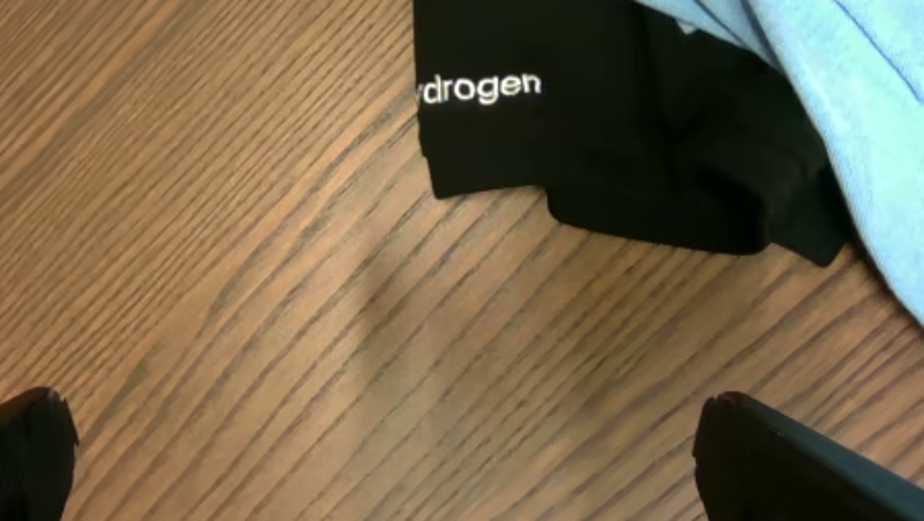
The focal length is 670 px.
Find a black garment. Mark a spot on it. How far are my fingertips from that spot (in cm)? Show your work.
Where the fingertips would meet: pixel (381, 428), depth ≈ 9.5 cm
Black garment: pixel (610, 110), depth ≈ 21.4 cm
Forward = object depth − fingertip depth = 21.4 − 9.5 = 11.9 cm
Right of the fingertips ≈ 7.3 cm
Down from the fingertips ≈ -5.8 cm
Total distance = √(forward² + right² + down²) = √(11.9² + 7.3² + (-5.8)²) = 15.1 cm
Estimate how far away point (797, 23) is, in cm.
18.7
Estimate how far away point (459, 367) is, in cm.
23.0
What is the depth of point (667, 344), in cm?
21.8
